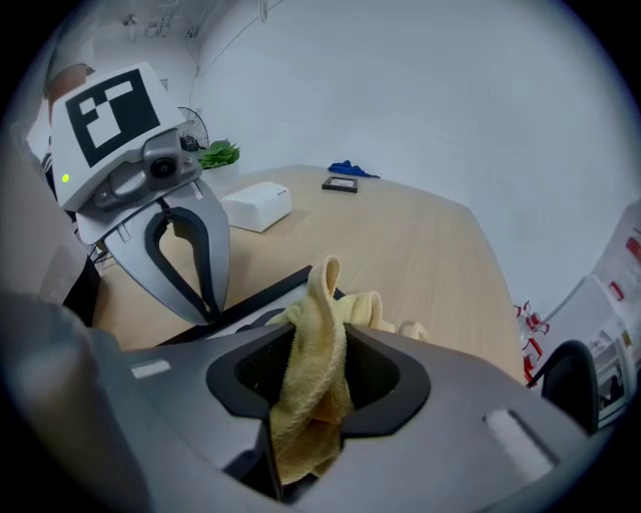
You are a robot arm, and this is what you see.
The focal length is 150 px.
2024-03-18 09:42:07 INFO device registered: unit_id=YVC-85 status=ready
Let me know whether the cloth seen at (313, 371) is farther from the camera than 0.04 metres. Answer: yes
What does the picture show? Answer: A gripper holds a yellow cloth over a light wooden table, with a second gripper bearing a black-and-white marker at the left and a few items further back.
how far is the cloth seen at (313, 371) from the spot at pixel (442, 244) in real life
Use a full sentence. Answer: The vector from the spot at pixel (442, 244) to the cloth seen at (313, 371) has a length of 0.306 metres.
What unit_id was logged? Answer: YVC-85
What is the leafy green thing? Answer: It looks like a potted plant.
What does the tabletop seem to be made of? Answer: It seems to be made of light-coloured wood or a wood-look laminate.
